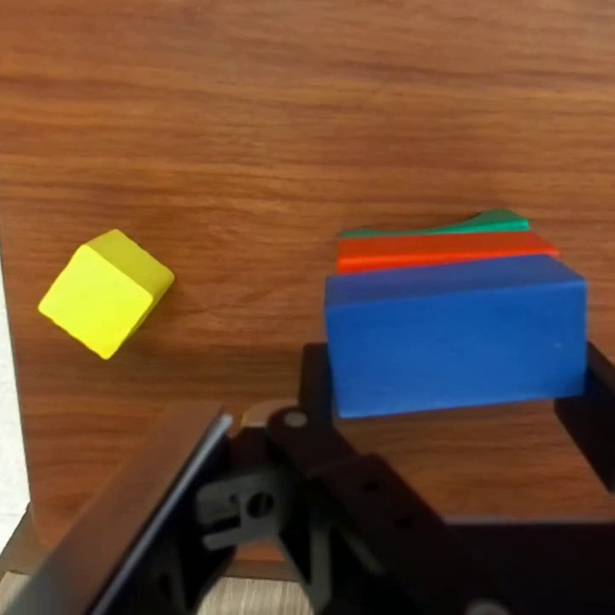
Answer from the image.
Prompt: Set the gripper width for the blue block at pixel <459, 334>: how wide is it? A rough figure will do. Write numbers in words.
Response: Four centimetres.

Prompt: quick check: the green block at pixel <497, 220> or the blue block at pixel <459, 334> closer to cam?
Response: The blue block.

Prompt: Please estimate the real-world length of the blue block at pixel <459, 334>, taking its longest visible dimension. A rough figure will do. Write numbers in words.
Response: Six centimetres.

